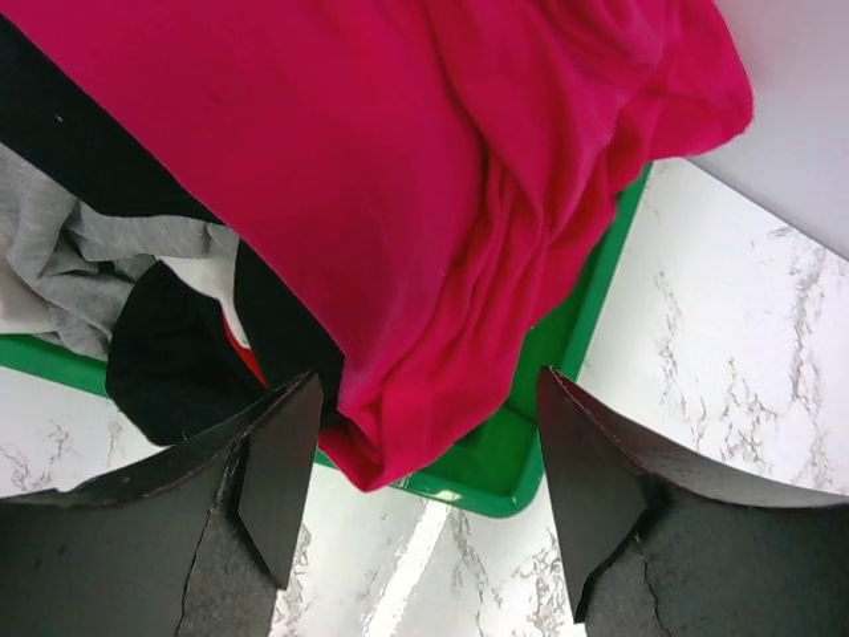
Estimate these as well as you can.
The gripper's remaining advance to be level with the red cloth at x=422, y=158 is 44 mm.
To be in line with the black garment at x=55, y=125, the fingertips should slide 75 mm to the left.
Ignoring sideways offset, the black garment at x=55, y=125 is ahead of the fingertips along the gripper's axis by 17 mm.
